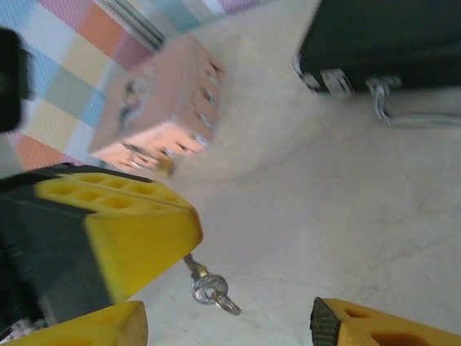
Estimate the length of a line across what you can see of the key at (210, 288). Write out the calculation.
True span ~ 1.4 cm
Endpoints: (200, 302), (220, 275)
Span in pixels = sqrt((220 - 200)**2 + (302 - 275)**2) = 34 px
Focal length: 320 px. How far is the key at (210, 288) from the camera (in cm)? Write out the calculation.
Depth = focal length * true span / span in pixels = 320 * 1.4 / 34 = 13.2 cm
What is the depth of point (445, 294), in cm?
25.3
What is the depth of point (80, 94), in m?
0.749
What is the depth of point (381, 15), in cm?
31.3
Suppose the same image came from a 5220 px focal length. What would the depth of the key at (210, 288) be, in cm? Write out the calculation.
Depth = focal length * true span / span in pixels = 5220 * 1.4 / 34 = 214.9 cm
